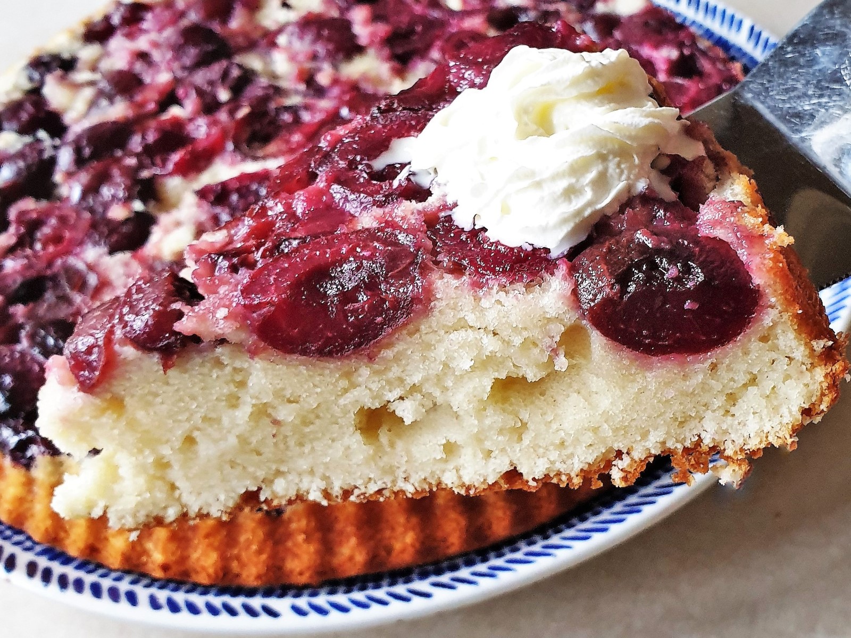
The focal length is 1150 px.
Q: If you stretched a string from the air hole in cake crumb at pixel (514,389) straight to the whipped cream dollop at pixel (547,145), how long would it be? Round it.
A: Around 3 cm.
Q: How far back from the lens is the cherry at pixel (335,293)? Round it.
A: Roughly 13 cm.
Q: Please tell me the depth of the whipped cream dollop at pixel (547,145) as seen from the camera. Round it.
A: Approximately 13 cm.
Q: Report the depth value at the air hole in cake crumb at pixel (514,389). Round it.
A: Around 14 cm.
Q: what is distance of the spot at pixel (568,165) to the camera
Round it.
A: 13 cm.
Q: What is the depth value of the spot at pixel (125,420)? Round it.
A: It's roughly 14 cm from the lens.
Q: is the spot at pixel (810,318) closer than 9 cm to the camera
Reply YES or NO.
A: NO.
